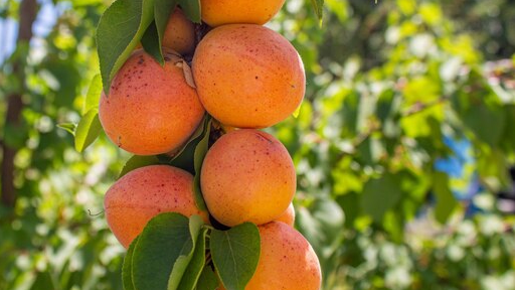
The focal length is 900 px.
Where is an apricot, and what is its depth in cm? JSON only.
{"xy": [248, 75], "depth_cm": 40.0}
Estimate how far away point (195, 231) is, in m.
0.38
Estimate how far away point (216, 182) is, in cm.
39.4
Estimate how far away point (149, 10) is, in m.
0.40
